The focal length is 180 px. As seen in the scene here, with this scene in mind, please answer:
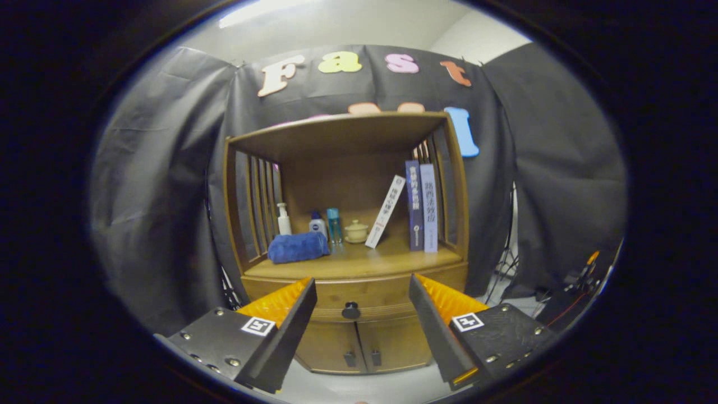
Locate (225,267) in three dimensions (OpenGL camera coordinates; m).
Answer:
(-0.676, -0.324, -0.664)

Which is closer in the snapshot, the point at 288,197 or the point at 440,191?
the point at 440,191

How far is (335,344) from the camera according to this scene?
1.165 ft

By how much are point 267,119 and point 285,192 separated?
1.796 ft

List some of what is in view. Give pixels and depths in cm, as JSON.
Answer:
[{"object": "shut wooden drawer", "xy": [359, 292], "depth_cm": 34.4}]

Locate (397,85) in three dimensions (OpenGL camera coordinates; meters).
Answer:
(0.207, 0.870, -0.860)

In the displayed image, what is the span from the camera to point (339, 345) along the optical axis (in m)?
0.355

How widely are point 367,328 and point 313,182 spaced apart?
25.66 inches

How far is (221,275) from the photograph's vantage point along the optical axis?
618mm

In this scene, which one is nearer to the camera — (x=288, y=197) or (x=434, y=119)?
(x=434, y=119)

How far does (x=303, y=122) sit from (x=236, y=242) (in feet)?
1.261

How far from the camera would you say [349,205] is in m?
0.778

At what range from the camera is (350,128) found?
47.0cm

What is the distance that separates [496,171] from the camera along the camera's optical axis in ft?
3.102

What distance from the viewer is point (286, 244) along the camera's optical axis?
0.467m

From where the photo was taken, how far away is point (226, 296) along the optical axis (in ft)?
1.923

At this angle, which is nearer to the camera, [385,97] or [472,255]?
[385,97]

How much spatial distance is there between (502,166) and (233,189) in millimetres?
1451
